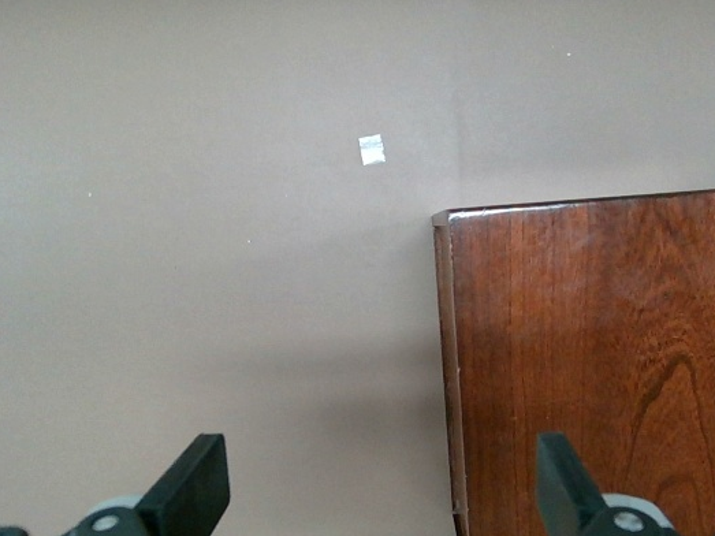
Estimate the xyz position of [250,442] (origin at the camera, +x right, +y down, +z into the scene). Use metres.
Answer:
(-0.122, 0.200, 0.609)

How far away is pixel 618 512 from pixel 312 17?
55.9 cm

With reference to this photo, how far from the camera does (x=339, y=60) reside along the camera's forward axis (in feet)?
1.870

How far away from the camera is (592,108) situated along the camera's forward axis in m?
0.552

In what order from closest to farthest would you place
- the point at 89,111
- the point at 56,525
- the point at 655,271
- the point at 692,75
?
the point at 655,271
the point at 692,75
the point at 89,111
the point at 56,525

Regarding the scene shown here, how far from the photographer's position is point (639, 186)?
554 mm

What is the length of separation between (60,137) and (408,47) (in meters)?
0.393

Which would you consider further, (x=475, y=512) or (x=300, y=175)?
(x=300, y=175)

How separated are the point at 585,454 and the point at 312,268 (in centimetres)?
33.5

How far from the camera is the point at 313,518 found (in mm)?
610

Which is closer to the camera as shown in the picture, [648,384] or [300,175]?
[648,384]

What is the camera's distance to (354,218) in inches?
22.88

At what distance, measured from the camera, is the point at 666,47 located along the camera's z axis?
542mm

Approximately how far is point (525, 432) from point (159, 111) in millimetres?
494

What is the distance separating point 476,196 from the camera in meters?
0.569

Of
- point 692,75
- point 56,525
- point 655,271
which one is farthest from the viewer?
point 56,525

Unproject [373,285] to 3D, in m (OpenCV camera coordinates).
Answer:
(0.019, 0.019, 0.585)

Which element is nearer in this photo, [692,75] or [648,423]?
[648,423]

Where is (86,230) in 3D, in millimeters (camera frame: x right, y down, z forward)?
(-302, -42, 606)

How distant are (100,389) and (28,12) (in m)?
0.420

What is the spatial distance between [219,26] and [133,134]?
0.150 meters

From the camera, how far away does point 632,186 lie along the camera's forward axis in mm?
555

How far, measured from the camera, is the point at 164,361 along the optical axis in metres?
0.611
